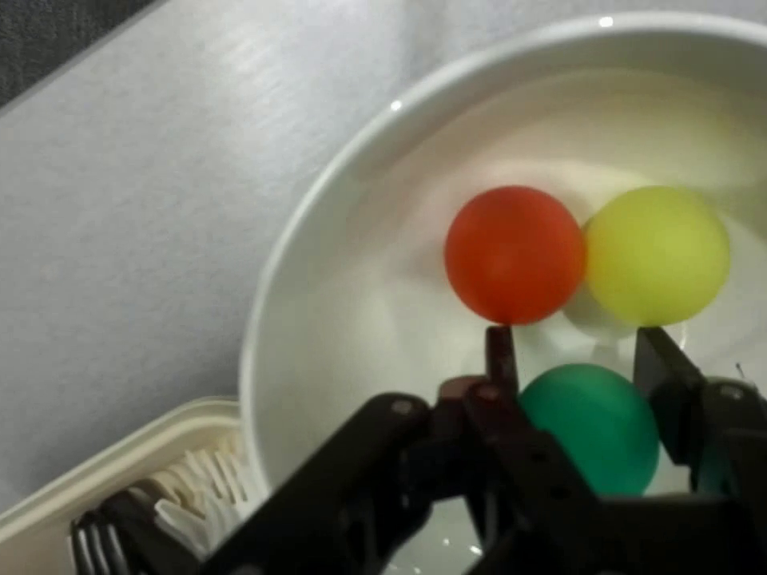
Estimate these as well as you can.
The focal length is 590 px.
Set the gripper width for the red ball @ column 515, row 255: how wide is it? Reply in plain English.
=> It measures about 4.1cm.
What's the depth of the yellow ball @ column 657, row 255 in this frame? Reply in plain English.
=> 16.5cm from the camera.
